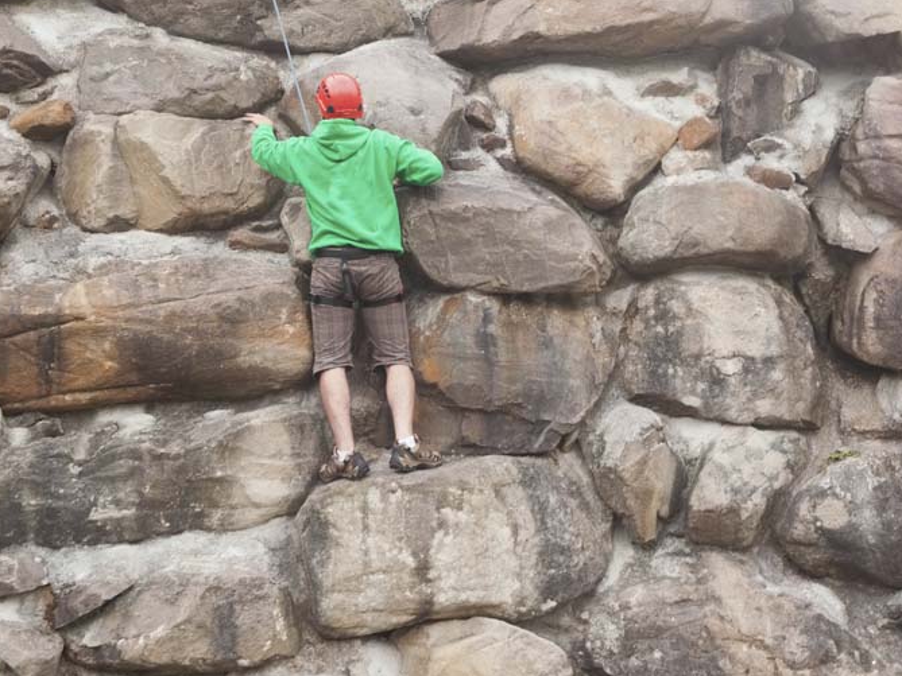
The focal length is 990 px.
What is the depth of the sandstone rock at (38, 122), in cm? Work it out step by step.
Edge pixels: (13, 129), (73, 107)
Actual span ≈ 31.5 cm
Apparent span = √((73 − 13)² + (129 − 107)²) = 64 px
Distance from the camera = focal length × actual span ÷ apparent span = 990 × 31.5 ÷ 64 = 487.3 cm
